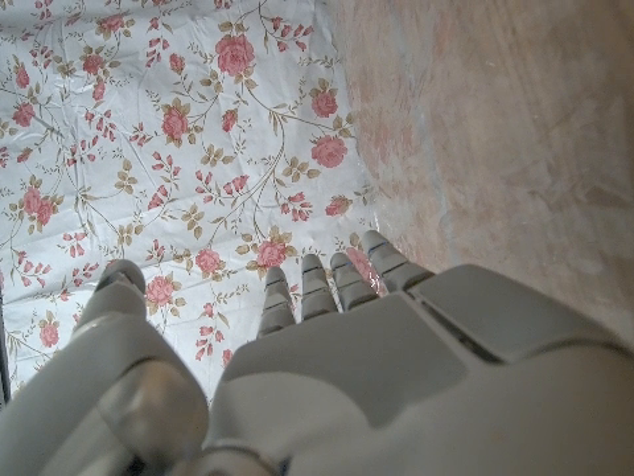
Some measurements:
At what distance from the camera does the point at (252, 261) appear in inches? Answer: 22 inches, roughly.
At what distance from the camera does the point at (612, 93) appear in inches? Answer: 5 inches, roughly.
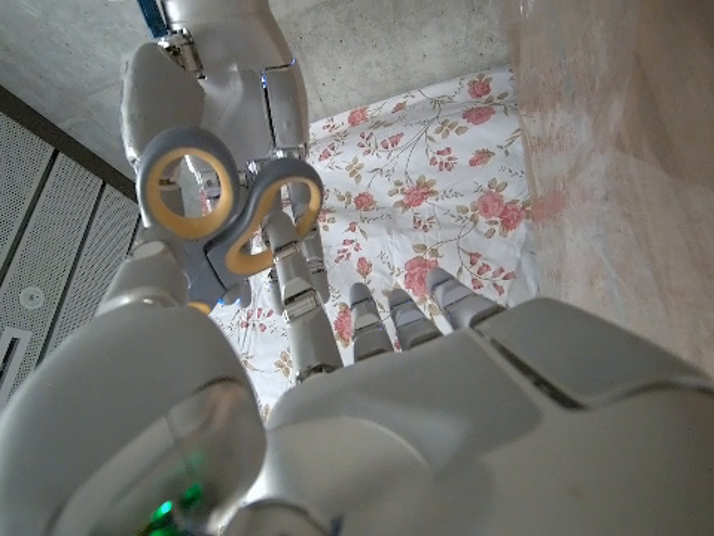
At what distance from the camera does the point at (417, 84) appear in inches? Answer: 40 inches, roughly.
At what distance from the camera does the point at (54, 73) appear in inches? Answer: 39 inches, roughly.
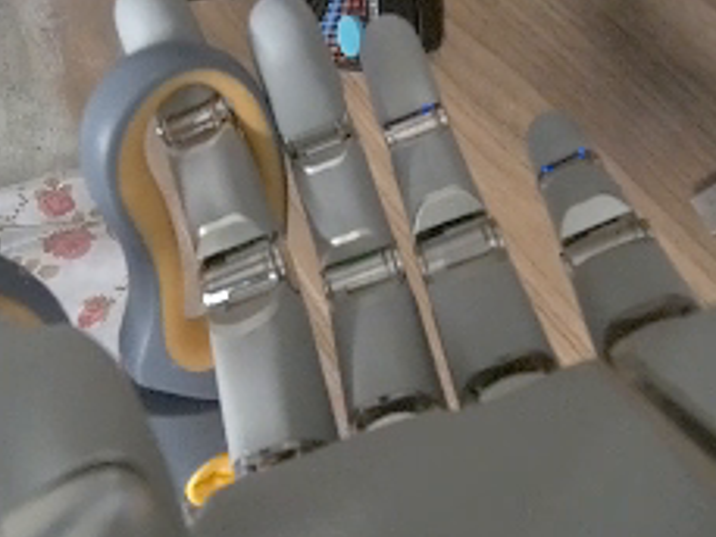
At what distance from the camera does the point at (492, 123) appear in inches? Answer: 11 inches, roughly.
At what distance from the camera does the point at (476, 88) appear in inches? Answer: 11 inches, roughly.
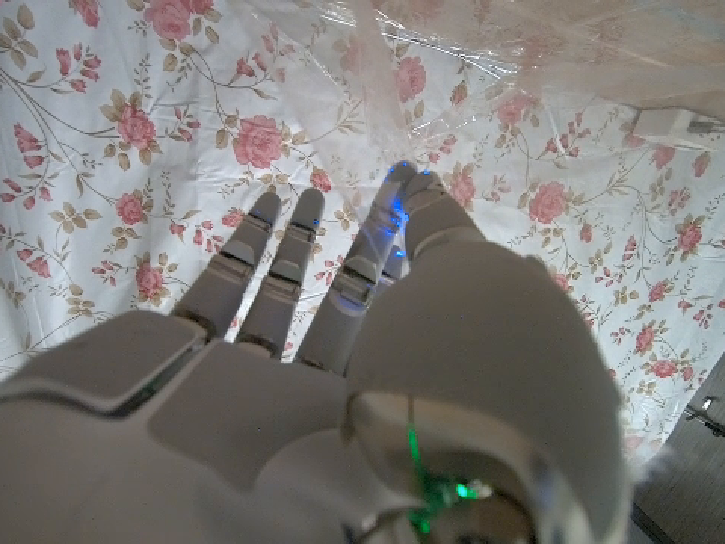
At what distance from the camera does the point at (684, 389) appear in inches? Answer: 39 inches, roughly.
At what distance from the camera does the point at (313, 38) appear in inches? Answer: 22 inches, roughly.
